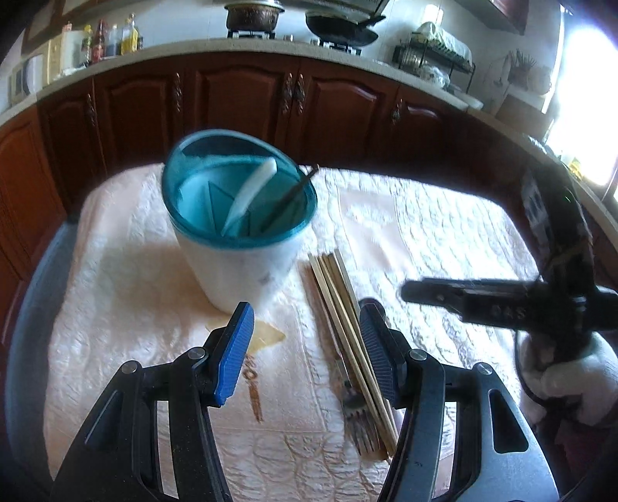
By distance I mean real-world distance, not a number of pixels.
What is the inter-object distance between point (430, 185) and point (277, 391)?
1.324ft

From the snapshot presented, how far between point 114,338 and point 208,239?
15.7 centimetres

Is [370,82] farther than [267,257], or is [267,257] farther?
[370,82]

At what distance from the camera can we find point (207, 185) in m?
0.19

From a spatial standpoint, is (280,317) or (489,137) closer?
(280,317)

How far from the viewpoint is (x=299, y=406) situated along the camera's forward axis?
0.17 m

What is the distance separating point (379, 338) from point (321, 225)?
239mm

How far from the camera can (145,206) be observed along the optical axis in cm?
24.4

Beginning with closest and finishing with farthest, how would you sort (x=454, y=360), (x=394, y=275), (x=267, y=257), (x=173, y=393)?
(x=173, y=393) → (x=267, y=257) → (x=454, y=360) → (x=394, y=275)

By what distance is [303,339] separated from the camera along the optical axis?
0.22 meters

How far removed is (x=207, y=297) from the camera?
218 mm

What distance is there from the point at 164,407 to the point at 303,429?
114mm

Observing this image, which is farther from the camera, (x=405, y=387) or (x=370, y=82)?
(x=370, y=82)

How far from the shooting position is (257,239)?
140 millimetres

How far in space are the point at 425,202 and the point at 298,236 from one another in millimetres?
303

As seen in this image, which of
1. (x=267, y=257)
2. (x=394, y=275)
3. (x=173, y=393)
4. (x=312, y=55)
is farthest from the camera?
(x=312, y=55)

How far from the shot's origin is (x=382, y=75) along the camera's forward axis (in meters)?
0.63

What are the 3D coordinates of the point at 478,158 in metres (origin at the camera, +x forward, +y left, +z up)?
(0.730, -0.703, 0.385)

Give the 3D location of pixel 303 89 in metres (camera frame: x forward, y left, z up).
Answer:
(0.663, 0.009, 0.546)

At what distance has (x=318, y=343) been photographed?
0.22 metres

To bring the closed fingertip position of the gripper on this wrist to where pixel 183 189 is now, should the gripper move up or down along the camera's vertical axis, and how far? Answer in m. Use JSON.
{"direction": "up", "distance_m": 0.085}

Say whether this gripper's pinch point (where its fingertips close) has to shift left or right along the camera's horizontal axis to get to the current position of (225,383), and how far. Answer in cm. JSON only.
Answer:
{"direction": "left", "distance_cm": 2.8}

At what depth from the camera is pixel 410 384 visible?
64 mm

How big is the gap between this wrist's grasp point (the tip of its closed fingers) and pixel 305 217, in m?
0.07

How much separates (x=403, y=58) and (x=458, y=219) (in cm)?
116.1

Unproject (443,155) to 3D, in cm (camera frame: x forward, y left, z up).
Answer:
(89.6, -63.0, 44.8)

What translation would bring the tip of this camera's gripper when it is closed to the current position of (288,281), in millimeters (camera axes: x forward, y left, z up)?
(127, 19, 4)
